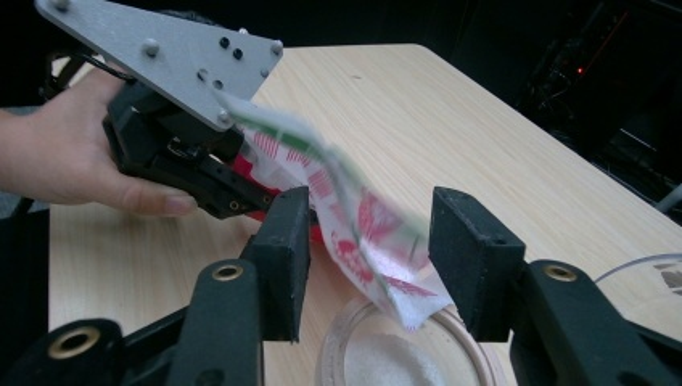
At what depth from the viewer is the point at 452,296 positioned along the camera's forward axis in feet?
0.296

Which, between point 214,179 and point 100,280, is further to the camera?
point 100,280

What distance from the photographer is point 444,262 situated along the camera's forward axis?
0.095 m

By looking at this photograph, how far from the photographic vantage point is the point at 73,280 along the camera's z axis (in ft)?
0.769

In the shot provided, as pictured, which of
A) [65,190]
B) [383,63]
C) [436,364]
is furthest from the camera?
[383,63]

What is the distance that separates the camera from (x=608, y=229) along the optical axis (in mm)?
378

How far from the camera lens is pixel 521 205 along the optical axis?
38.1 cm

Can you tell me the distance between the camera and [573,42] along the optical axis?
1.653m

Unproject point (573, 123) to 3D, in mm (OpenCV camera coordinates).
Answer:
(1143, -347, 1693)

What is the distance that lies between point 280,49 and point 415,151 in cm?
27.5

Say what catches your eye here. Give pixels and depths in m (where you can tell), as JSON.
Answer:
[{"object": "cup", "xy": [402, 356], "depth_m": 0.158}, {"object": "packet", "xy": [354, 225]}]

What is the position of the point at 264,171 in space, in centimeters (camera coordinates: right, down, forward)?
(-4.4, -1.3, 20.5)

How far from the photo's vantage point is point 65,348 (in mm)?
55

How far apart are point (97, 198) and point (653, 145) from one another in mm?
2194

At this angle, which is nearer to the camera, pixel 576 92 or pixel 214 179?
pixel 214 179

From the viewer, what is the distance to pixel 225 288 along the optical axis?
6.4cm

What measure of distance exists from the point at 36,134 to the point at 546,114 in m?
2.034

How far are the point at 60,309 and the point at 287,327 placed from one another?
0.223m
